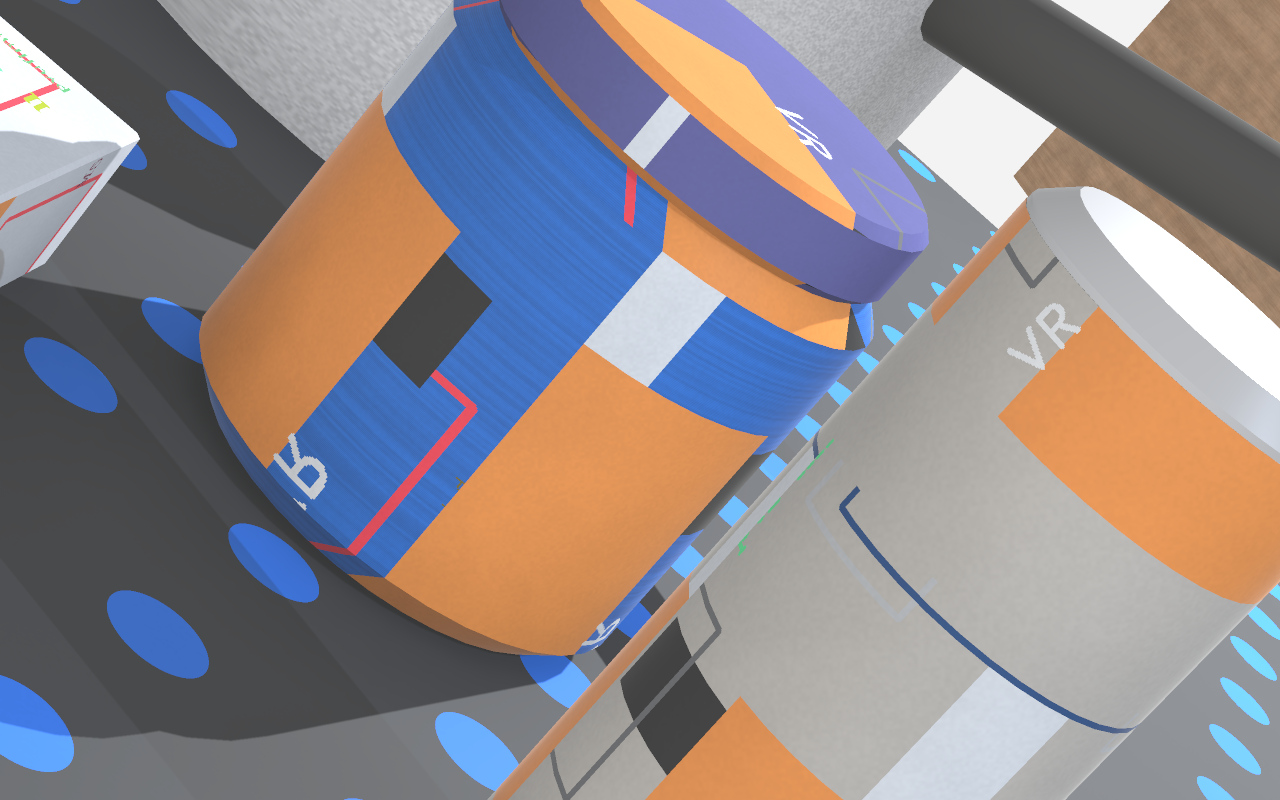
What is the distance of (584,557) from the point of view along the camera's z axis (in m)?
0.457

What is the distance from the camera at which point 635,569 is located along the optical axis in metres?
0.467

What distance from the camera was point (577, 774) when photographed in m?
0.357

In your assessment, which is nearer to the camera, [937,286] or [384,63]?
[384,63]

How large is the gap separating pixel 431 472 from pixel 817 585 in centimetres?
11.9

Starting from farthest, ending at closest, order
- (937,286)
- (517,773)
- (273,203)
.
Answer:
1. (937,286)
2. (273,203)
3. (517,773)

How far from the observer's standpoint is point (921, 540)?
0.332m

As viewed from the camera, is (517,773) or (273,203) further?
(273,203)

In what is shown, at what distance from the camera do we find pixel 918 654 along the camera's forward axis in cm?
33.3

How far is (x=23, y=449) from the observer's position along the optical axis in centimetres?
41.8

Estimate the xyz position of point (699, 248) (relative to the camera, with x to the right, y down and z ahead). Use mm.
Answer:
(9, -23, 433)

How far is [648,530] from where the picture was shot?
46.0 centimetres

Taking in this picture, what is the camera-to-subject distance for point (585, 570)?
18.07 inches

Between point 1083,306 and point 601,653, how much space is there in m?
0.193

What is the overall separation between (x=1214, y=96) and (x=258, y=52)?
16.996 ft

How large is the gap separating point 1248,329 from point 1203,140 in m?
0.242

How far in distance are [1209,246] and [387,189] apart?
5.116 metres

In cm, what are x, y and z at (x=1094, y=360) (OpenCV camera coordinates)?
(5.1, -0.4, 32.3)

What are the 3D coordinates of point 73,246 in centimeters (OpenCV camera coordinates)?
(-9.5, -2.6, 48.5)

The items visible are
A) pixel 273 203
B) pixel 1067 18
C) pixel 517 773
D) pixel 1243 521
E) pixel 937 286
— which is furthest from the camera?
pixel 937 286

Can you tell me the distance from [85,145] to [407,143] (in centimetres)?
4.9

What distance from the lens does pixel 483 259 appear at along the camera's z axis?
436 mm
